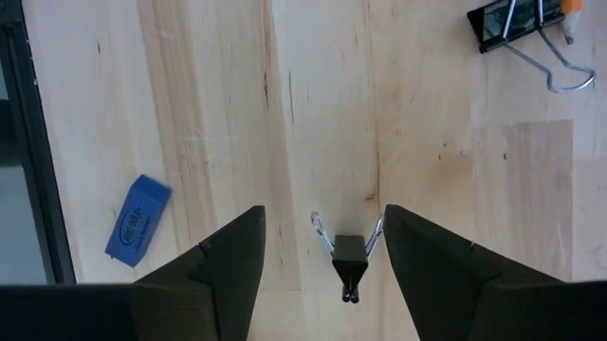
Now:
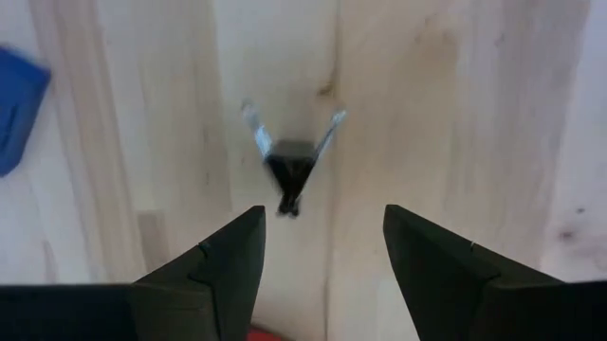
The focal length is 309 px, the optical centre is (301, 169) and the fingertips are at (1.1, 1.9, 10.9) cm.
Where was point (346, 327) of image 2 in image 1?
out of view
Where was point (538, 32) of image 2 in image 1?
[536, 148]
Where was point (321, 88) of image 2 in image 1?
[367, 196]
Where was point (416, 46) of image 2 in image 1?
[439, 163]
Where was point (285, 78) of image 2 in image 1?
[339, 189]
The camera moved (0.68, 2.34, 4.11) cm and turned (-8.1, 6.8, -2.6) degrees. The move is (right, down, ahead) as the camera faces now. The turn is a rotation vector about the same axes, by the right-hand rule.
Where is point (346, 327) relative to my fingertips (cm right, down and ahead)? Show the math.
Same point in image 1: out of view, so can't triangulate
Depth by eye ≈ 14.7 cm
Right of the camera = (x - centre x) · depth / focal length = (346 - 301) · 14.7 / 309 = 2.1 cm
Down from the camera = (y - centre y) · depth / focal length = (327 - 169) · 14.7 / 309 = 7.5 cm
From the fingertips = (right, down, depth) - fingertips = (2.1, 7.5, 14.7) - (1.1, 1.9, 10.9) = (1.0, 5.6, 3.8) cm
Would closing now pinch that exact spot? no
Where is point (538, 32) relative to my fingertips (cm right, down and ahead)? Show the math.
Same point in image 1: (536, 148)
Lens distortion: small
Without the rotation = (536, 148) rotated by (8.1, -6.8, 2.6) degrees = (487, 116)
Shift in y = 116 - 32 = 84 px
Pixels from centre = 116 - 169 = -53 px
Depth = (focal length · move down - pixels from centre · move ahead) / shift = (309 · 2.34 - (-53) · 4.11) / 84 = (723.06 - (-217.83)) / 84 = 940.89 / 84 = 11.2 cm
Right of the camera = (x - centre x) · depth / focal length = (538 - 301) · 11.2 / 309 = 8.6 cm
Down from the camera = (y - centre y) · depth / focal length = (32 - 169) · 11.2 / 309 = -5.0 cm
From the fingertips = (right, down, depth) - fingertips = (8.6, -5.0, 11.2) - (1.1, 1.9, 10.9) = (7.5, -6.9, 0.3) cm
Would closing now pinch that exact spot? no
